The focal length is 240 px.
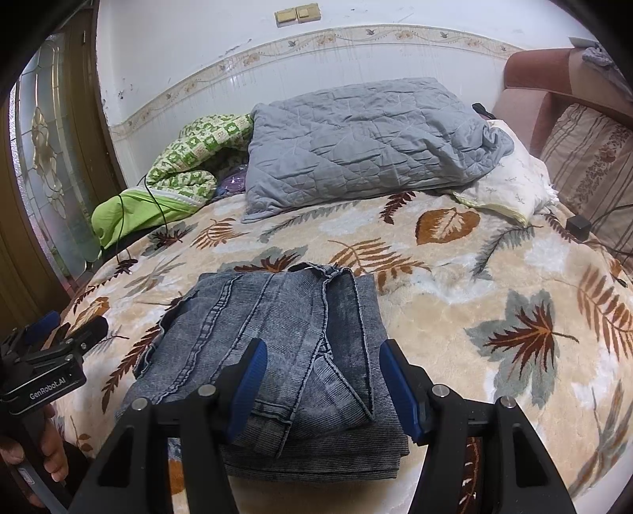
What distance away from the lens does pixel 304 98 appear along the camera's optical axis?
53.1 centimetres

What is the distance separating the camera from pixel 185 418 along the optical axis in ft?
0.194

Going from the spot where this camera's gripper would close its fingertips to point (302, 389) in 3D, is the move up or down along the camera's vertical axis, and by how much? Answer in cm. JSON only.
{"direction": "down", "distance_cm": 4.0}

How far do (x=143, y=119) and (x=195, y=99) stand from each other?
343 millimetres

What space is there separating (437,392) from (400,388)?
0.015 m

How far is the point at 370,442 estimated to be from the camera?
123 mm

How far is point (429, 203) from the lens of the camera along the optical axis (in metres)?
0.444

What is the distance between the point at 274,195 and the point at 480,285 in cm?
44.0

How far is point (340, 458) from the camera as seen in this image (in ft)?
0.392

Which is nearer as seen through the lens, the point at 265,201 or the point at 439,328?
the point at 439,328

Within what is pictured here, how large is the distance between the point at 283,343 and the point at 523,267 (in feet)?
1.067

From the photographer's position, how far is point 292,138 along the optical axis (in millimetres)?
511

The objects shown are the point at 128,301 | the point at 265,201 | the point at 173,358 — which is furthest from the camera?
the point at 265,201

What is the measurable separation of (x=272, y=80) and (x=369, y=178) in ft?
2.185

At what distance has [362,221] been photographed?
43.4 centimetres

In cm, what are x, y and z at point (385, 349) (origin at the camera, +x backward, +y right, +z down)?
(-10.8, 3.0, 3.3)

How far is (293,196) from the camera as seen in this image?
51.3 cm

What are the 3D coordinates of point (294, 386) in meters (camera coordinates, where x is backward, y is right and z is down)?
(-0.159, -0.018, 0.075)

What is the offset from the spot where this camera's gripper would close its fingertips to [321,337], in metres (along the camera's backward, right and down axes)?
(-0.081, -0.001, 0.015)

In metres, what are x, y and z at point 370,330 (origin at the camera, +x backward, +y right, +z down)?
(-0.207, 0.043, 0.045)

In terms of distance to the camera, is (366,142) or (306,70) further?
(306,70)

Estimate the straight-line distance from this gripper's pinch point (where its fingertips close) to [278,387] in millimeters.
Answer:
56

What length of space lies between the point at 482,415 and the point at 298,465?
0.115 m

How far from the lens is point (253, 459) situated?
0.407 ft

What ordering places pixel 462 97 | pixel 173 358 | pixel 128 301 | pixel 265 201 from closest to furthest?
pixel 173 358
pixel 128 301
pixel 265 201
pixel 462 97

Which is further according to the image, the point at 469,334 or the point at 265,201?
the point at 265,201

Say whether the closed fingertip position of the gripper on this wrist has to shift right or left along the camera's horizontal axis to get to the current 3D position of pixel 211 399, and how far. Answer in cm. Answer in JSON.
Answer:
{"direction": "left", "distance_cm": 3.9}
